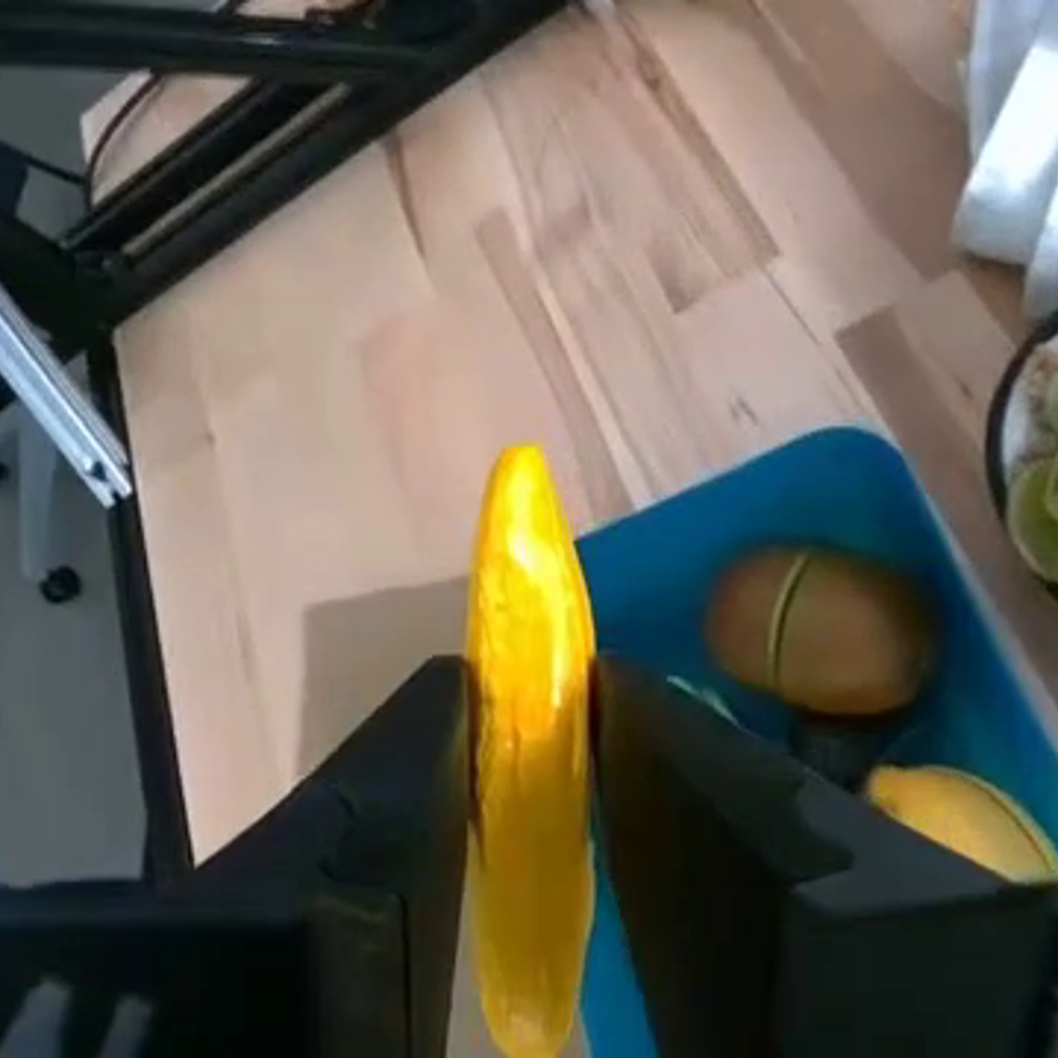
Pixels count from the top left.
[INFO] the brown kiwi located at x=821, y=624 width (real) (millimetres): 60
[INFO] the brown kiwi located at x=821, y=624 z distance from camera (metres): 0.255
